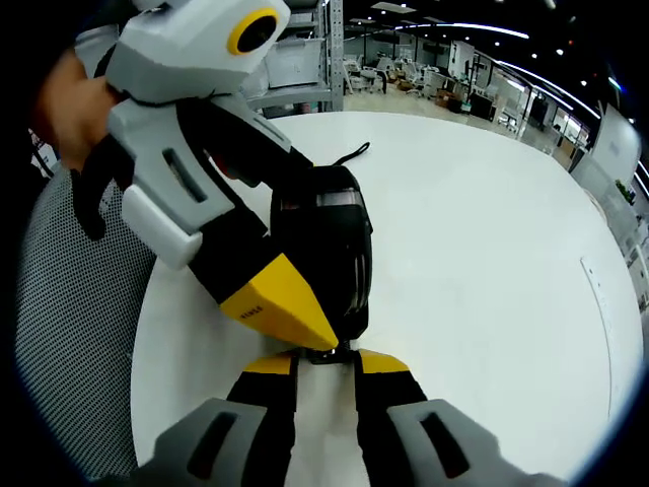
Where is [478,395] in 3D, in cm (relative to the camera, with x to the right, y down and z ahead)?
(10.5, 10.0, 9.5)

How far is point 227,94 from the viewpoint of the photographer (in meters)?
0.10

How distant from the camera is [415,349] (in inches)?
4.81

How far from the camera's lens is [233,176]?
0.14m

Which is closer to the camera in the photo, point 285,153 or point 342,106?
point 285,153

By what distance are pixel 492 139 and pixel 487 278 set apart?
47.6 centimetres

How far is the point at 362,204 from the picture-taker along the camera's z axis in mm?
91

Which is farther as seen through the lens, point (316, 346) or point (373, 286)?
point (373, 286)

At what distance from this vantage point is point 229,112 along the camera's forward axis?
0.10 metres

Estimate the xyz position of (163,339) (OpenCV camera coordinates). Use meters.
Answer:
(-0.131, 0.071, 0.125)

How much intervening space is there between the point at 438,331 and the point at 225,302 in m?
0.13

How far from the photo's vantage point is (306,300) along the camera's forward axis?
0.08 m

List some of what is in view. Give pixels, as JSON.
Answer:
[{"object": "small dark blade hook", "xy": [325, 353]}]

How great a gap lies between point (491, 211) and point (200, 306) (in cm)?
31.8

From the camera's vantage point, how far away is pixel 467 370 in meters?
0.11

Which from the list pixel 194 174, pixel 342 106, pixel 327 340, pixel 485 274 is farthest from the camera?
pixel 342 106

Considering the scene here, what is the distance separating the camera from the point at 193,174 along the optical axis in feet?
0.20

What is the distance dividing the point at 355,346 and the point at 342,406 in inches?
1.59
